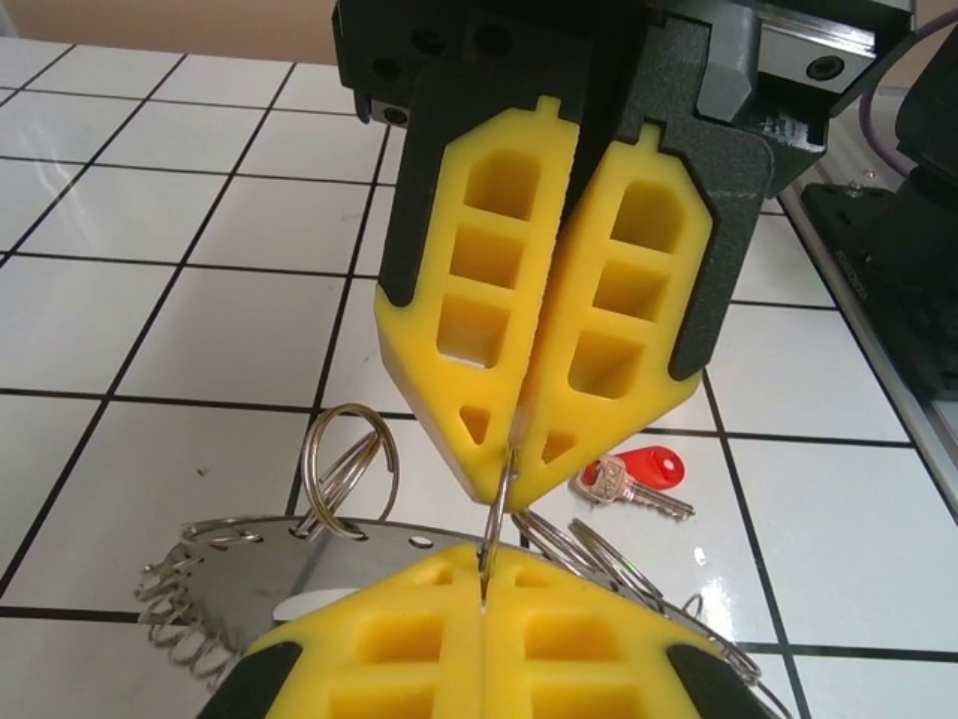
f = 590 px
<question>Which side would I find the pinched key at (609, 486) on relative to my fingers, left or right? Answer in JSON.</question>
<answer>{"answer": "right"}</answer>
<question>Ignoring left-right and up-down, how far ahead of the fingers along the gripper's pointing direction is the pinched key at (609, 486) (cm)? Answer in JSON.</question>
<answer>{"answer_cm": 14}</answer>
